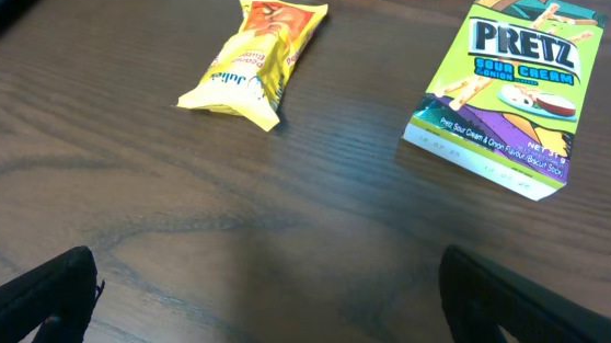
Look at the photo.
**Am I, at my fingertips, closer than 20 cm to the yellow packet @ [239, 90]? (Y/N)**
Y

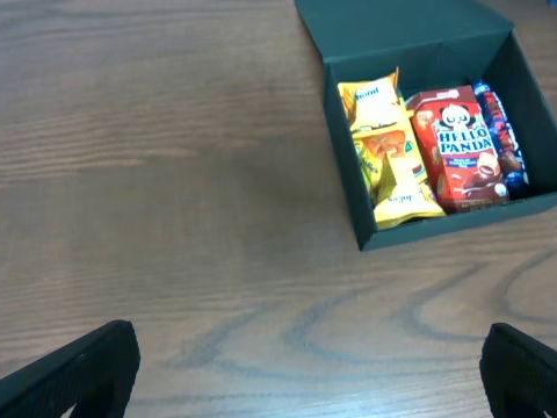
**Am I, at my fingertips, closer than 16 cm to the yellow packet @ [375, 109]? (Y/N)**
N

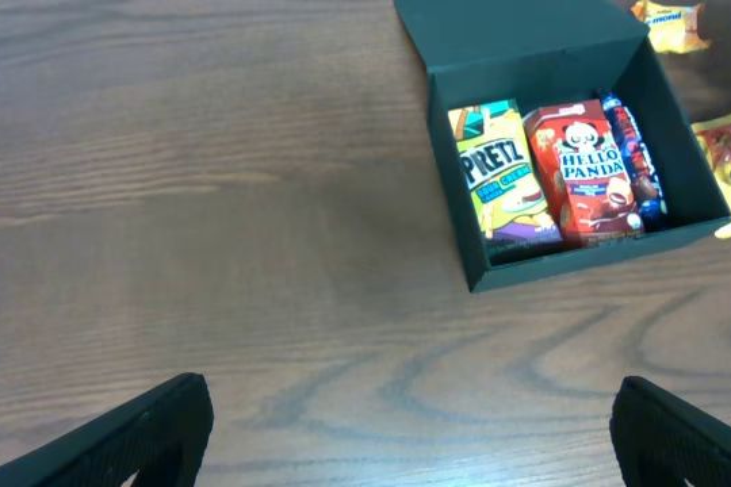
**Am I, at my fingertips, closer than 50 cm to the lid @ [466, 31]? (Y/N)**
Y

